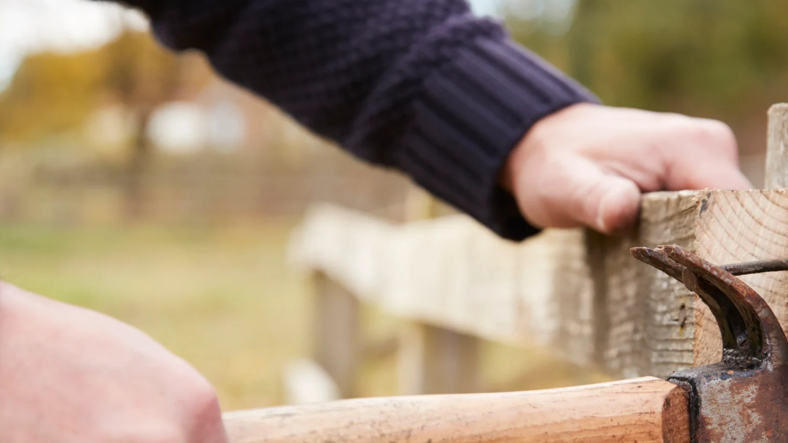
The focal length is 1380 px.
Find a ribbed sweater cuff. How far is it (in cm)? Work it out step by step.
Pixel: (483, 128)
Edges: (448, 201), (518, 44)
Apparent span = √((518 - 448)² + (201 - 44)²) = 172 px
Real span ≈ 7.7 cm
Depth = focal length · real span / apparent span = 1380 · 7.7 / 172 = 61.8 cm
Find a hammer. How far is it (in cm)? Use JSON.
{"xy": [565, 434], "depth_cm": 47.1}
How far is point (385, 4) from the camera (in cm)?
62.4
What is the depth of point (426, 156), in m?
0.634
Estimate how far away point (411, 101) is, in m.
0.626
